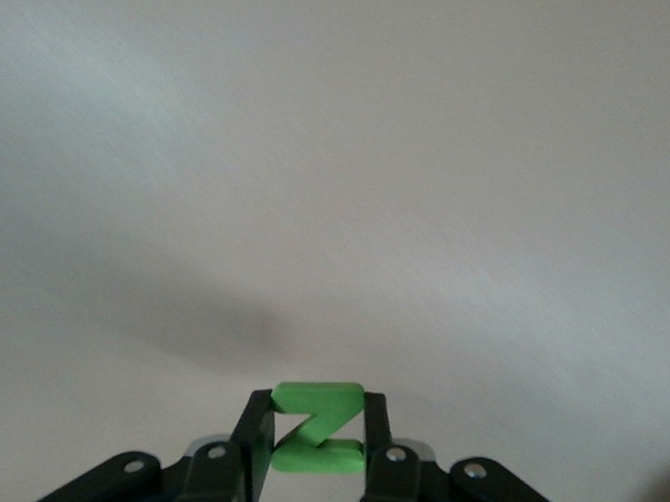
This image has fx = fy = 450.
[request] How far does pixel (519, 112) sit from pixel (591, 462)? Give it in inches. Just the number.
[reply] 7.6
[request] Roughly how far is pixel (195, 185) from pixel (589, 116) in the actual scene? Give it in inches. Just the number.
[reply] 7.9
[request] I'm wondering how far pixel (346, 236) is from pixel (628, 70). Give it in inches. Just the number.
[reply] 6.7
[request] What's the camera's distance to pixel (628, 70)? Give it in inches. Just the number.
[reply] 9.1
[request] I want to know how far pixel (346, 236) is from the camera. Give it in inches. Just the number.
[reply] 8.7
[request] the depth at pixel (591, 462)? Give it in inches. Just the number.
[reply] 9.6
